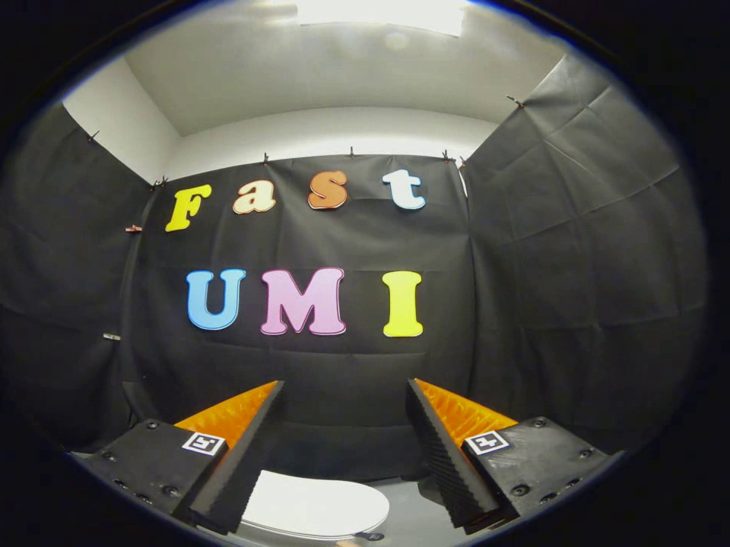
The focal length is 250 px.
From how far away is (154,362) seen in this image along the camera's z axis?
0.83 m

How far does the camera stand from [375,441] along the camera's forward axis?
0.83 m

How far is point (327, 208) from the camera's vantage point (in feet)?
3.60

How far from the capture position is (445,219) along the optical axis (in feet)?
3.56

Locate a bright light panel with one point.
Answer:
(382, 14)

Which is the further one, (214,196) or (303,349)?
(214,196)

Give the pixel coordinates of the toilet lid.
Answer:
[321, 501]

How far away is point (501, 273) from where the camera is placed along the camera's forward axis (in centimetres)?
84.4

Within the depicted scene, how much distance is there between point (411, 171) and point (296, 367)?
1.21 metres

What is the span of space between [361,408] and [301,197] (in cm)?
113.1

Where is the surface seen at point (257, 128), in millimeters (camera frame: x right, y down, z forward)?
(-931, -1507, 1646)

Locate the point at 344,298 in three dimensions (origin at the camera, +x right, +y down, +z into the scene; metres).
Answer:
(-0.084, 0.114, 0.984)

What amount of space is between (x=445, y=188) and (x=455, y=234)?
29.0 cm

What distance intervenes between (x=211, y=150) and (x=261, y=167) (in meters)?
1.05

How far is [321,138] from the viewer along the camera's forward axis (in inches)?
63.03

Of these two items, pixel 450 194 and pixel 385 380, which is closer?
pixel 385 380

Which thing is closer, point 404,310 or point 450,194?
point 404,310

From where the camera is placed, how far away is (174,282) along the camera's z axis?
0.96 metres

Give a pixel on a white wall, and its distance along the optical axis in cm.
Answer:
(328, 129), 163.6 cm

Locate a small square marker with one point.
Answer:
(204, 444)

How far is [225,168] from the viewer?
1.15 metres
